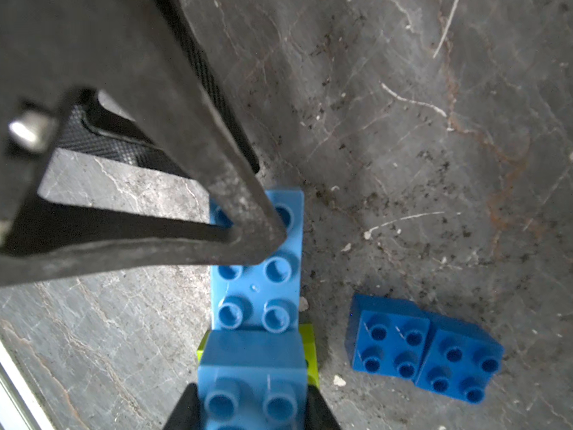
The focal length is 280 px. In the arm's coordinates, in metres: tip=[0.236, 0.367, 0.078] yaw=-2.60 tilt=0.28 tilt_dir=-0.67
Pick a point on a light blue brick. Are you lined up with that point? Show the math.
Light blue brick: pixel (251, 416)
Where the gripper would land: (259, 398)
Gap right in the image ≈ -0.001 m
Gap up in the image ≈ 0.004 m
Image right, in the arm's axes = (cos(yaw), sin(yaw)) = (cos(-2.60), sin(-2.60)) = (-0.857, -0.516)
Image up, in the arm's axes = (-sin(yaw), cos(yaw)) = (0.516, -0.857)
Move = gap right * image right + gap up * image up = -0.001 * (-0.857, -0.516) + 0.004 * (0.516, -0.857) = (0.003, -0.003) m
New position = tip + move = (0.236, 0.367) + (0.003, -0.003) = (0.239, 0.364) m
Distance to move = sqrt(0.003^2 + (-0.003)^2) = 0.004 m
Lined up (within 0.02 m)? 0.004 < 0.02, so yes
